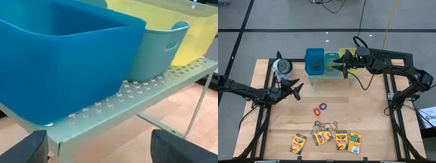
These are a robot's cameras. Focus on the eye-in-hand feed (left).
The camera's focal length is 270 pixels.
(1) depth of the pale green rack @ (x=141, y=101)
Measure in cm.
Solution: Around 26.1 cm
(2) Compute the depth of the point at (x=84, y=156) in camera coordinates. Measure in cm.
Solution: Around 37.5 cm
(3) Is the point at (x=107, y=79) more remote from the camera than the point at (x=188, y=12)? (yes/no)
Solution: No
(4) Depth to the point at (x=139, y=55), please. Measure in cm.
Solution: Around 27.3 cm
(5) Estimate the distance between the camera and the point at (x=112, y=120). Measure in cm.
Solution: Around 22.6 cm
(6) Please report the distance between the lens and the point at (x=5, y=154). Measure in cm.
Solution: Around 7.8 cm
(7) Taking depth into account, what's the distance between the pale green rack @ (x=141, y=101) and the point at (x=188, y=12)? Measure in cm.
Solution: Around 24.4 cm
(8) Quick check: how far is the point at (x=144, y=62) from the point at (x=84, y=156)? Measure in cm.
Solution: Around 17.1 cm
